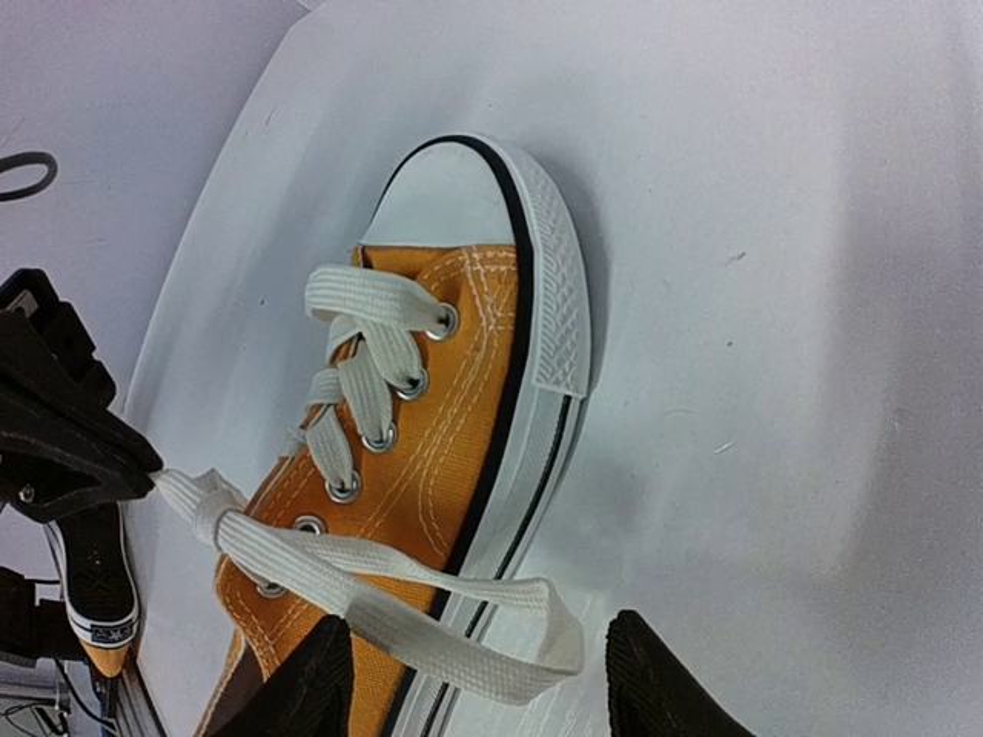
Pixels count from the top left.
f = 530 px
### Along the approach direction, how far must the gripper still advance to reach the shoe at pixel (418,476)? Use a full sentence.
Projected onto the approach axis, the distance from the fingertips to the shoe at pixel (418,476) comes to 45 mm.

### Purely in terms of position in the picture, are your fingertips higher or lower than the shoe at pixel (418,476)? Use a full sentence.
In the picture, the fingertips appear lower than the shoe at pixel (418,476).

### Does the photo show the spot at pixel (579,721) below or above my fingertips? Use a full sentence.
In the photo, the spot at pixel (579,721) is below the fingertips.

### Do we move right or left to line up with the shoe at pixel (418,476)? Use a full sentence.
The lateral correction needed for the shoe at pixel (418,476) is to the left.

